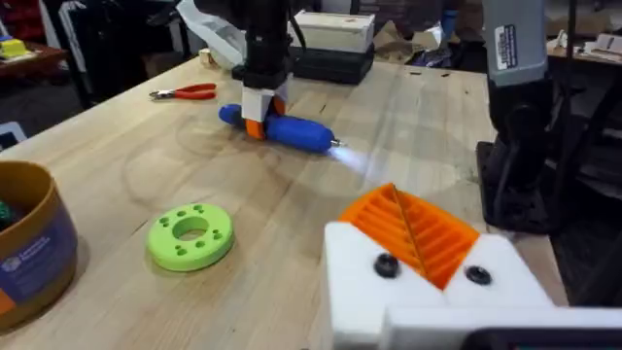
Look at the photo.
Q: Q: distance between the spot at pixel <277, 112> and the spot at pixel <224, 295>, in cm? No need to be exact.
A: approx. 32 cm
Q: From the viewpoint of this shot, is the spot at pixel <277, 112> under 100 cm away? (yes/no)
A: yes
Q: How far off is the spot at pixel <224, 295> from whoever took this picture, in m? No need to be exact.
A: approx. 0.34 m
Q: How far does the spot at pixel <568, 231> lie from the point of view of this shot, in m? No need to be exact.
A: approx. 1.50 m
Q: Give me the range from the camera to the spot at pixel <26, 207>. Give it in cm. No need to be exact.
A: approx. 36 cm
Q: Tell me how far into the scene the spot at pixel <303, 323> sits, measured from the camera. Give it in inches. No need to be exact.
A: approx. 12 in
